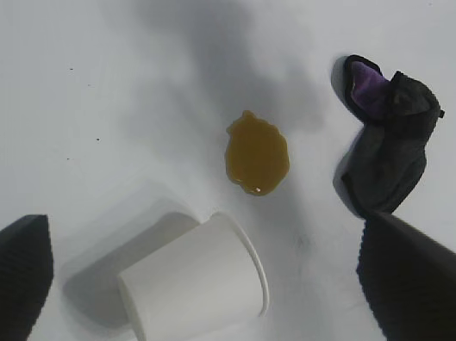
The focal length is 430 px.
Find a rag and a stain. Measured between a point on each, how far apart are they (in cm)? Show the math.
Rag: at (388, 145), depth ≈ 41.3 cm
Stain: at (258, 155), depth ≈ 36.8 cm
Difference across the image ≈ 13.1 cm
Depth difference = 41.3 − 36.8 = 4.5 cm
Straight-line distance = √(difference across the image² + depth difference²) = √(13.1² + 4.5²) = 13.9 cm
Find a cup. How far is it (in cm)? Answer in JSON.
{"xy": [192, 282], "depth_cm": 27.4}
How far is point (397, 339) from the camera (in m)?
0.10
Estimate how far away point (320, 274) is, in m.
0.38
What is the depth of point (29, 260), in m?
0.11
